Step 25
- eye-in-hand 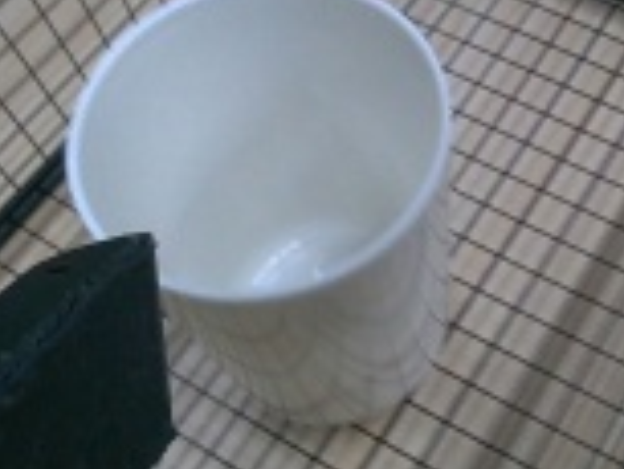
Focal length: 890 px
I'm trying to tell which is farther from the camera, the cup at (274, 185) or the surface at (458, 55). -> The surface at (458, 55) is further.
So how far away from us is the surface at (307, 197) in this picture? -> About 26 centimeters from the camera.
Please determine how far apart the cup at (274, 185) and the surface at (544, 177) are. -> ~9 centimeters
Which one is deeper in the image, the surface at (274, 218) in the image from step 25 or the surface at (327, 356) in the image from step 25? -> The surface at (274, 218) in the image from step 25 is deeper.
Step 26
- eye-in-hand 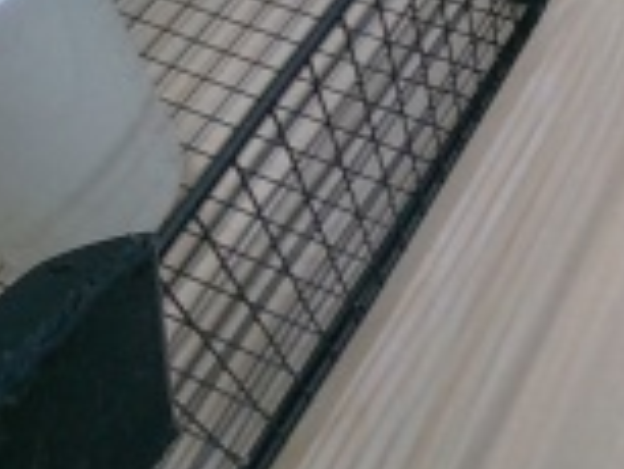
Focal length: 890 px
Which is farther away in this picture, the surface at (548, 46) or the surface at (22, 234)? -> Looks like the surface at (548, 46).
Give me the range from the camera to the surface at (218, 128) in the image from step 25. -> Approximately 22 centimeters.
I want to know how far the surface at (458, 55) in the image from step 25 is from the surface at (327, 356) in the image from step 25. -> Looks like 16 centimeters.
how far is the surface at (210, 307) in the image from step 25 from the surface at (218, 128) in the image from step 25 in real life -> That's roughly 7 centimeters.
